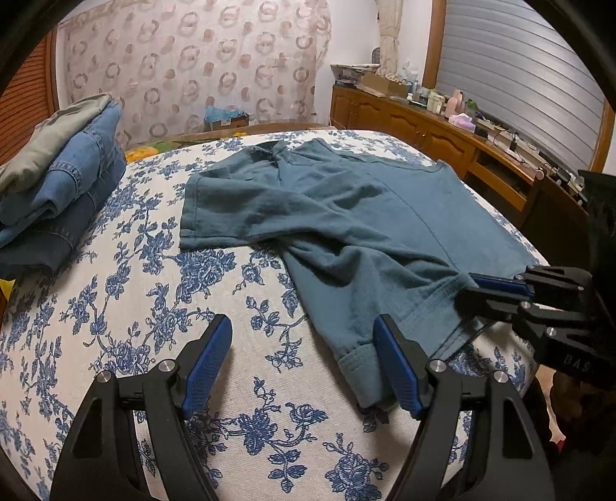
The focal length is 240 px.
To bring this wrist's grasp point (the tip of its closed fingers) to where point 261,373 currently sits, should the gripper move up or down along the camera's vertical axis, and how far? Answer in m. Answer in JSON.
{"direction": "down", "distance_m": 0.032}

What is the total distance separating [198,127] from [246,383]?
2.304 metres

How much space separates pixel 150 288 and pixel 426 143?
1.728 m

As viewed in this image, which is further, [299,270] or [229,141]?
[229,141]

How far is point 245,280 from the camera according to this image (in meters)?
0.173

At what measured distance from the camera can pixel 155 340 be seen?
0.430 ft

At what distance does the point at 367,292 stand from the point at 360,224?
6.2 centimetres

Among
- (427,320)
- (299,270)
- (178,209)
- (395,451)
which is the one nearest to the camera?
(395,451)

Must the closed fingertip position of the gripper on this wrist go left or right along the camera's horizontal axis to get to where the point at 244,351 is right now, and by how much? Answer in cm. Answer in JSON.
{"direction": "left", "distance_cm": 3.5}

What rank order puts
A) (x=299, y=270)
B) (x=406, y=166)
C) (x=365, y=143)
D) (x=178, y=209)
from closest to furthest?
(x=299, y=270) → (x=178, y=209) → (x=406, y=166) → (x=365, y=143)

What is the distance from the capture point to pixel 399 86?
147.3 cm

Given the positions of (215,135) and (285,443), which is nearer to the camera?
(285,443)

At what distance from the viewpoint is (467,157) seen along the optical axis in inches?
42.52

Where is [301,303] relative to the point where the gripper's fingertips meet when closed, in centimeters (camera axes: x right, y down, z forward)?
(0.0, -0.4, 3.3)

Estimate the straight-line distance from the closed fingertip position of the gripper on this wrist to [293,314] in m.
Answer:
0.027

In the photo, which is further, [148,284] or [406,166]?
[406,166]

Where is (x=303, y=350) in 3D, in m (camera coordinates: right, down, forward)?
(0.001, 0.056, 0.139)

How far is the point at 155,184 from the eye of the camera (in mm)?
266

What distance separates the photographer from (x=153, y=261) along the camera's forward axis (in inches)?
6.97

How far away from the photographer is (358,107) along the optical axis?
1830 millimetres

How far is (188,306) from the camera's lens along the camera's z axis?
0.153 meters

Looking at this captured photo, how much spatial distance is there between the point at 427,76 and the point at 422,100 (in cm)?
30.1

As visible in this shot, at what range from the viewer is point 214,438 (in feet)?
0.314

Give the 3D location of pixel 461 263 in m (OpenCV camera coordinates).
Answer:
(0.157, 0.004, 0.197)

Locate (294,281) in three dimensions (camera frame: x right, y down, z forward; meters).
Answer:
(-0.006, 0.016, 0.173)

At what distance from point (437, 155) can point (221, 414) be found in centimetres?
169.8

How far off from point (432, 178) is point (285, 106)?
7.141 feet
